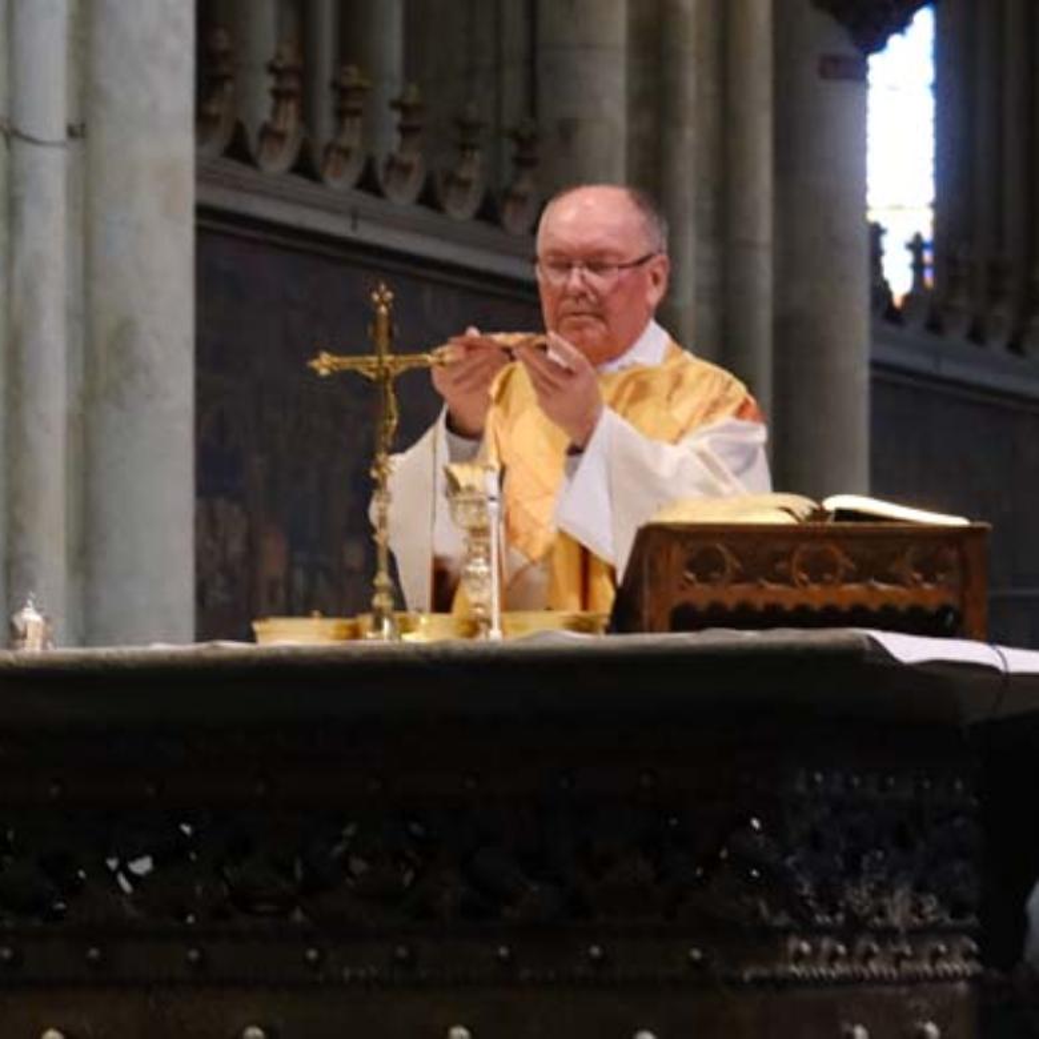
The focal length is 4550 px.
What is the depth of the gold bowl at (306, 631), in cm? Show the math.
Opposite edges: (252, 631), (359, 629)
Real size ≈ 14.2 cm
Apparent size = √((359 - 252)² + (631 - 629)²) = 107 px
Distance from the camera = focal length × real size / apparent size = 4550 × 14.2 / 107 = 603.8 cm
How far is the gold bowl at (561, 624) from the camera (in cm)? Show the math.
Opposite edges: (502, 626), (607, 620)
Real size ≈ 15.3 cm
Apparent size = √((607 - 502)² + (626 - 620)²) = 105 px
Distance from the camera = focal length × real size / apparent size = 4550 × 15.3 / 105 = 663.0 cm
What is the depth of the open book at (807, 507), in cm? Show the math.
Opposite edges: (650, 519), (969, 521)
Real size ≈ 34.9 cm
Apparent size = √((969 - 650)² + (521 - 519)²) = 319 px
Distance from the camera = focal length × real size / apparent size = 4550 × 34.9 / 319 = 497.8 cm
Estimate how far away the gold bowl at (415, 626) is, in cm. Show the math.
Opposite edges: (357, 626), (474, 629)
Real size ≈ 16.2 cm
Apparent size = √((474 - 357)² + (629 - 626)²) = 117 px
Distance from the camera = focal length × real size / apparent size = 4550 × 16.2 / 117 = 630.0 cm
